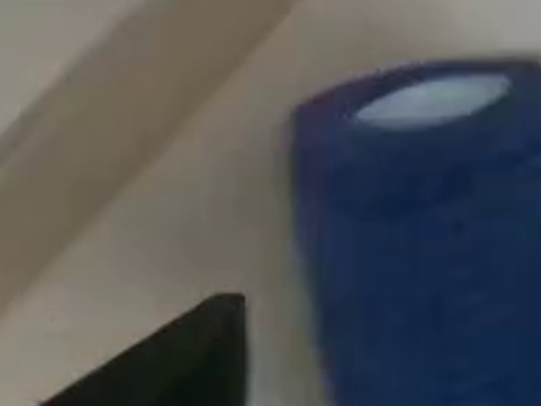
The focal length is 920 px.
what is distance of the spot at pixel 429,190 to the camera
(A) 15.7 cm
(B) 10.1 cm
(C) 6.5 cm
(B)
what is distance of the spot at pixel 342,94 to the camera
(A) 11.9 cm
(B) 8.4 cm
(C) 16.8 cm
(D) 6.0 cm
(A)
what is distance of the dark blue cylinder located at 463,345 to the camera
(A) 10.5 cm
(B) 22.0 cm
(A)
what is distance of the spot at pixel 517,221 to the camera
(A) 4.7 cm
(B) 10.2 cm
(B)
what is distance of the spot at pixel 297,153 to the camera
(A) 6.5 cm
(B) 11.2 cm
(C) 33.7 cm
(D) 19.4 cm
(B)
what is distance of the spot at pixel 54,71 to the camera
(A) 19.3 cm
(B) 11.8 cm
(B)
